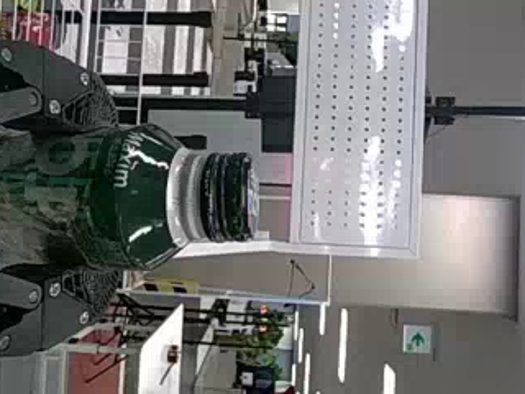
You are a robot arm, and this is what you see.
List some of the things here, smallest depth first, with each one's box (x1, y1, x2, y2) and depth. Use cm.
- white perforated metal panel: [290, 0, 427, 256], 53.7 cm
- white table: [138, 304, 184, 394], 140.3 cm
- black metal pole: [113, 95, 246, 112], 146.9 cm
- black metal pole: [56, 11, 213, 28], 175.2 cm
- black metal pole: [100, 72, 210, 87], 176.5 cm
- green exit sign: [402, 325, 433, 355], 296.0 cm

